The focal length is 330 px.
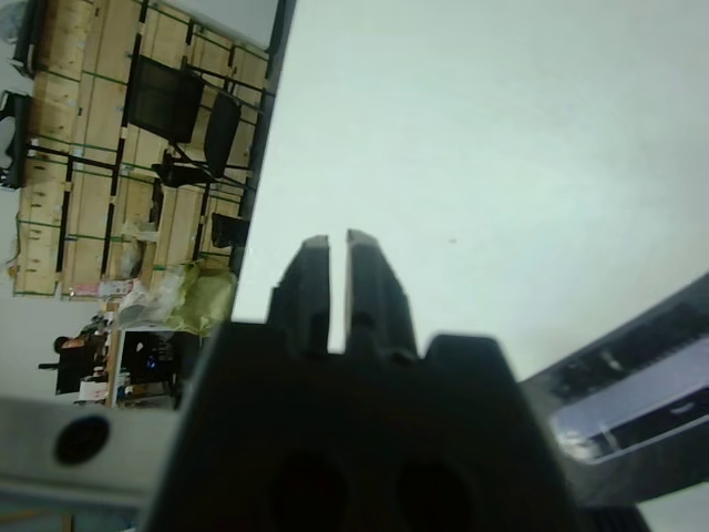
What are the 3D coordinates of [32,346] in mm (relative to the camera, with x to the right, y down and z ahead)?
(-2928, 754, 3073)

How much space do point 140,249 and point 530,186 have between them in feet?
9.62

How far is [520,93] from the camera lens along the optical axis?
194 millimetres

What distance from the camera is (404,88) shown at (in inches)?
10.63

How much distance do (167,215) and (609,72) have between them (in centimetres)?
264.3

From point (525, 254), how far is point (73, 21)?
312.8 centimetres

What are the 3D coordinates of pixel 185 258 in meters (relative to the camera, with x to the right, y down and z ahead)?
(-1.173, -0.070, 2.517)

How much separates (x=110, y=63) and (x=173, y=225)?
109.9cm

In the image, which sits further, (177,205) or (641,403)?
(177,205)

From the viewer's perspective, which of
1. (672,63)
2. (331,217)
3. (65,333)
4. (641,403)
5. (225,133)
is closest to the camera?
(641,403)

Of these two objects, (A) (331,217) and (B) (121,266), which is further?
(B) (121,266)

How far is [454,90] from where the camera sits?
23.1cm

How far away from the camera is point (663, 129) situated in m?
0.14

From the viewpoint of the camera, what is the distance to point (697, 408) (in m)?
0.10

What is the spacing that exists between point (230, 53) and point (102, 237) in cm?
171.0

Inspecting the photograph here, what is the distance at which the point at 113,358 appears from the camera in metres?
2.80

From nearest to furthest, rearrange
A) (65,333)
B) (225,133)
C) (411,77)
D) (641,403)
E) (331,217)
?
(641,403), (411,77), (331,217), (225,133), (65,333)

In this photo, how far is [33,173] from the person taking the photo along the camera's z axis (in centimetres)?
219.1

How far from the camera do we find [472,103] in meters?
0.22

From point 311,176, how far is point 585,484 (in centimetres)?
33.7

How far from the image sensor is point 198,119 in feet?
7.58

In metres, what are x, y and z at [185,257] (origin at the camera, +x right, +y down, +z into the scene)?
(-1.172, -0.078, 2.515)
